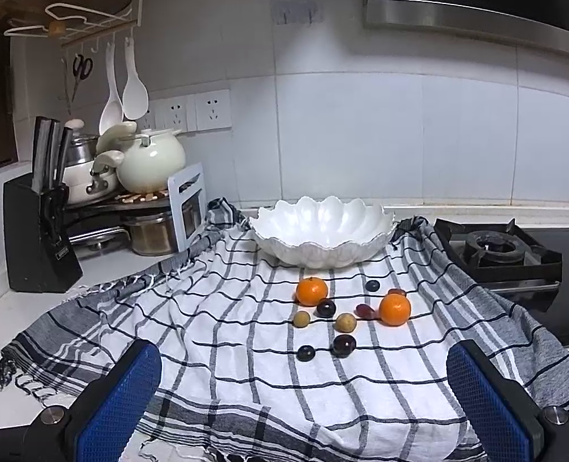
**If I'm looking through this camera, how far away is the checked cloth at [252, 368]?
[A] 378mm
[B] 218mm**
A

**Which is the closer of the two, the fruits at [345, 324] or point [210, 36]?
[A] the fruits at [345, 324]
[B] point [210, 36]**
A

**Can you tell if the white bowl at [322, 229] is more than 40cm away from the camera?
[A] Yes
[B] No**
A

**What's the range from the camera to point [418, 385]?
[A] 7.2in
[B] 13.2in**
B

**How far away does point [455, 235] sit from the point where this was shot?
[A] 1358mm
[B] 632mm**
B

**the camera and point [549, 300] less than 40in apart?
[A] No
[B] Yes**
B

